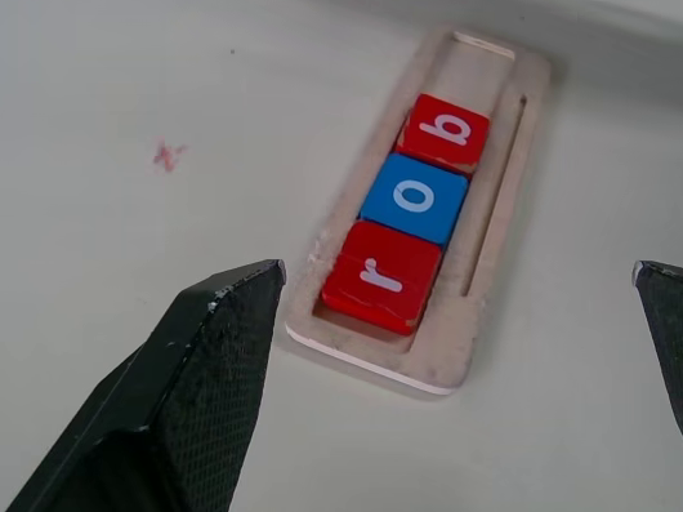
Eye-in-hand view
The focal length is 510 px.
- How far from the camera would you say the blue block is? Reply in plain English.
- About 182 mm from the camera.
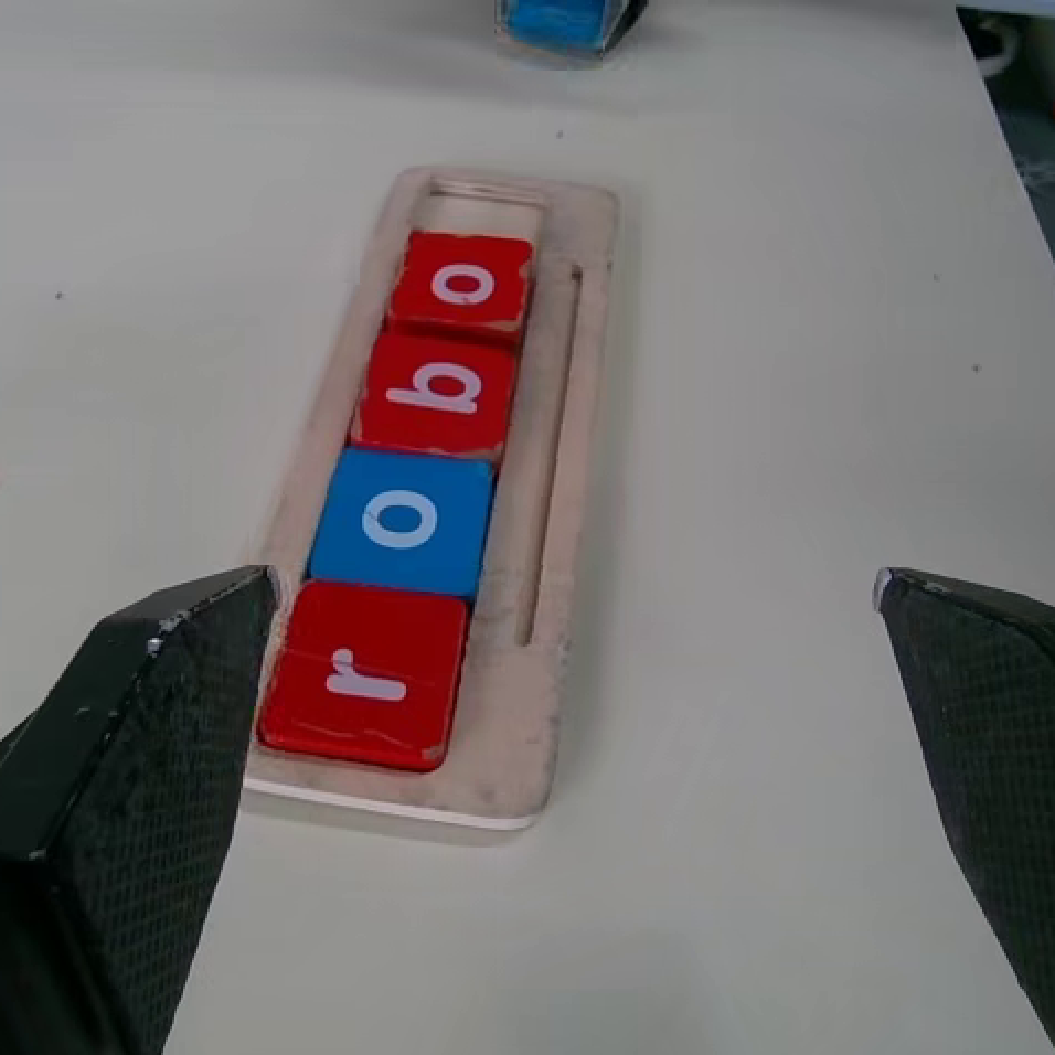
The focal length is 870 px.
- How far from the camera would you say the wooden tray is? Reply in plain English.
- About 149 mm from the camera.
